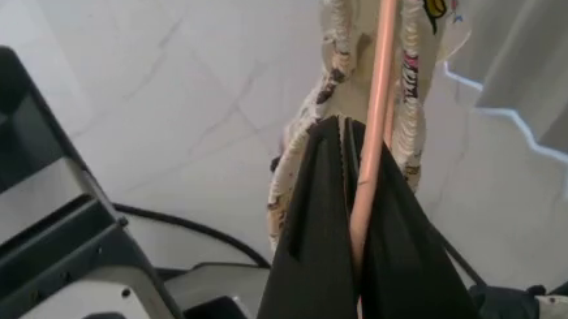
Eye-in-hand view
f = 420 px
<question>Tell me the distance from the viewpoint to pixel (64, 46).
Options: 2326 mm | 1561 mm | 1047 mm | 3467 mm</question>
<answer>1561 mm</answer>
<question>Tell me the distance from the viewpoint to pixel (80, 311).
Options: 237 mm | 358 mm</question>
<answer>358 mm</answer>
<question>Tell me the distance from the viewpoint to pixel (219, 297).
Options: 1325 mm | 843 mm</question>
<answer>843 mm</answer>
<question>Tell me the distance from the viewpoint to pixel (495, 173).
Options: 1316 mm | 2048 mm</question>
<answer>1316 mm</answer>
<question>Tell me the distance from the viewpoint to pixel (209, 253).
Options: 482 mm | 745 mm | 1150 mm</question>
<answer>1150 mm</answer>
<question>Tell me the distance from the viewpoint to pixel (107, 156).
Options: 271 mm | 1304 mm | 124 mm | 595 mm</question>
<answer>1304 mm</answer>
